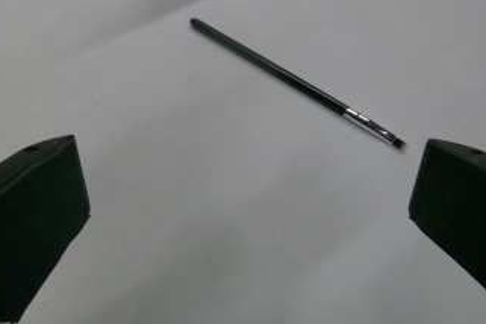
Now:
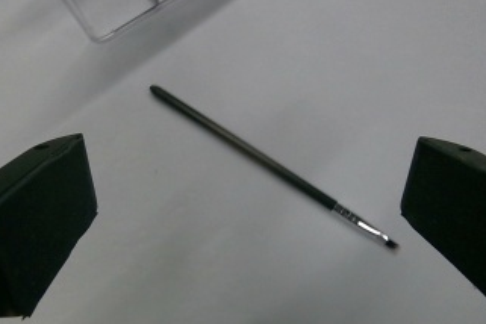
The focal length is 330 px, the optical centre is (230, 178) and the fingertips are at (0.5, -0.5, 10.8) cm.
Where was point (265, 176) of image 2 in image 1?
[293, 93]
